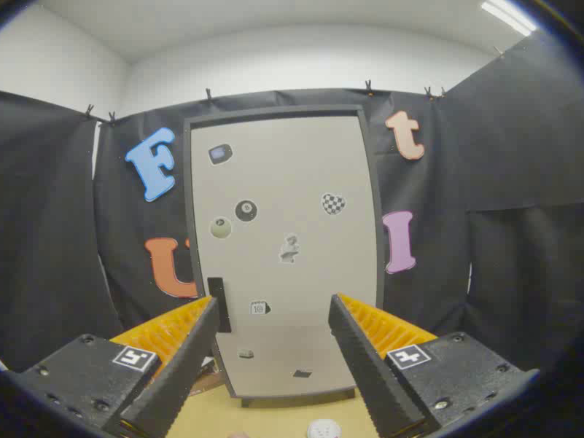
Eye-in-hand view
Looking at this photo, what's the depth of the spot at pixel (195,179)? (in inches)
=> 17.8 in, roughly.
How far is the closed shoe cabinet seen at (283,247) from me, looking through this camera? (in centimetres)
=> Approximately 45.6 cm.
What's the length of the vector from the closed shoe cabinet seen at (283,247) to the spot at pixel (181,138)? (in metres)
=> ~0.892 m
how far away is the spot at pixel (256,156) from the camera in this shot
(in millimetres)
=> That's 456 mm.
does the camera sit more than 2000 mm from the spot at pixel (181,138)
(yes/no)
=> no
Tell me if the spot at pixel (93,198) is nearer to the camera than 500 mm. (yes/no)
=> no
